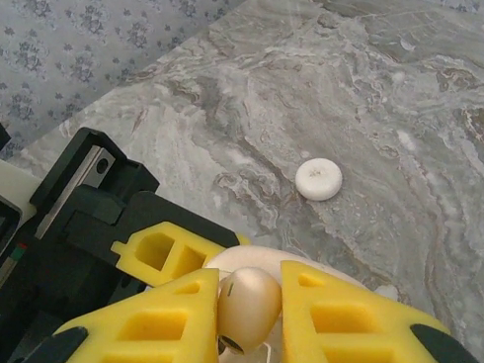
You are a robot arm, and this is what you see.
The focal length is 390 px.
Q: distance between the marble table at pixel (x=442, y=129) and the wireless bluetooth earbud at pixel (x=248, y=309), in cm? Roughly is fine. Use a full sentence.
The distance of the marble table at pixel (x=442, y=129) from the wireless bluetooth earbud at pixel (x=248, y=309) is about 42 centimeters.
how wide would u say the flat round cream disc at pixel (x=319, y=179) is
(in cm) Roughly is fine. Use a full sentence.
A gripper closing on the flat round cream disc at pixel (x=319, y=179) needs an opening of about 5 centimeters.
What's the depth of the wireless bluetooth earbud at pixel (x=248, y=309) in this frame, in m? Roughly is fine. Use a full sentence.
In this image, the depth of the wireless bluetooth earbud at pixel (x=248, y=309) is roughly 0.08 meters.
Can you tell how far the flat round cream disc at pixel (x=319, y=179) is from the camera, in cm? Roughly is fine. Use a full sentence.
Relative to the camera, the flat round cream disc at pixel (x=319, y=179) sits at a depth of 40 centimeters.
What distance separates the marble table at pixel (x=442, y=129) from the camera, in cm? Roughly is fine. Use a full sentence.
The marble table at pixel (x=442, y=129) is at a depth of 43 centimeters.
